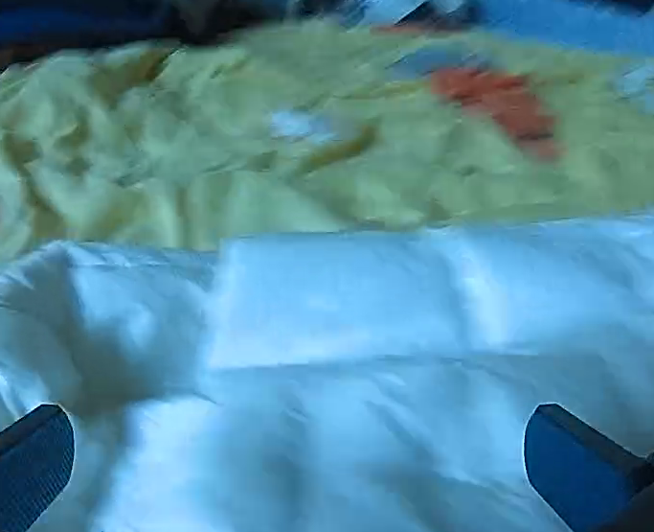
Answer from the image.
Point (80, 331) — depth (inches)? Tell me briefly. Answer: From the lens, point (80, 331) is about 9.5 in away.
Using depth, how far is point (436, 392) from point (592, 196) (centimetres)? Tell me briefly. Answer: A string stretched from point (436, 392) to point (592, 196) would measure 23.7 cm.
